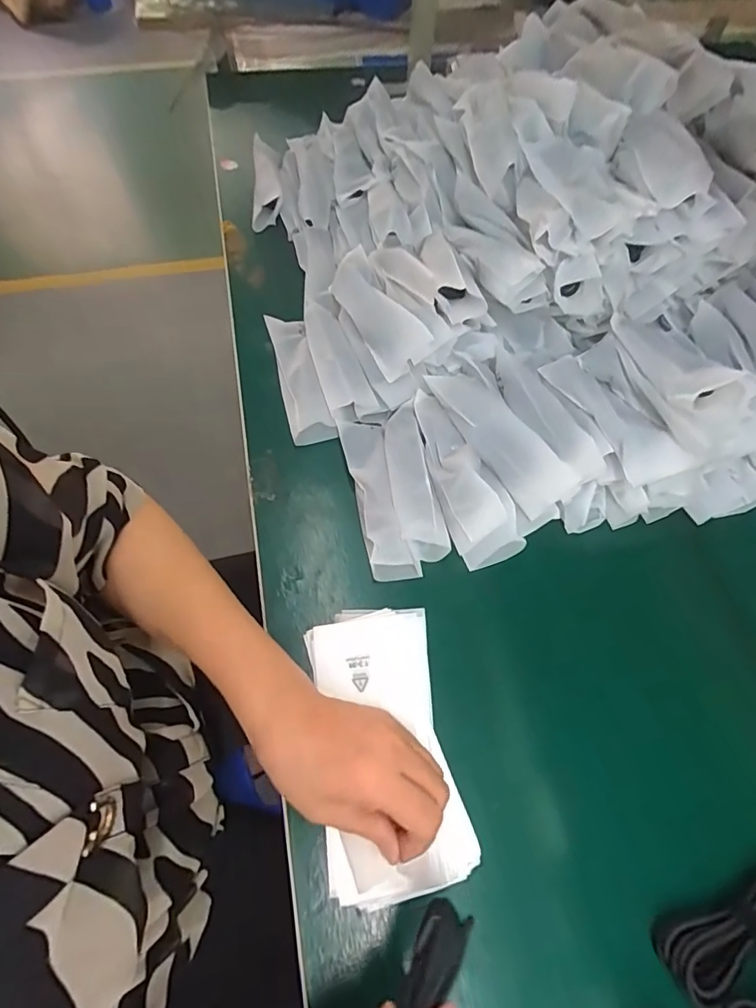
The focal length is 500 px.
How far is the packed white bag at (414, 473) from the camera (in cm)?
43.8
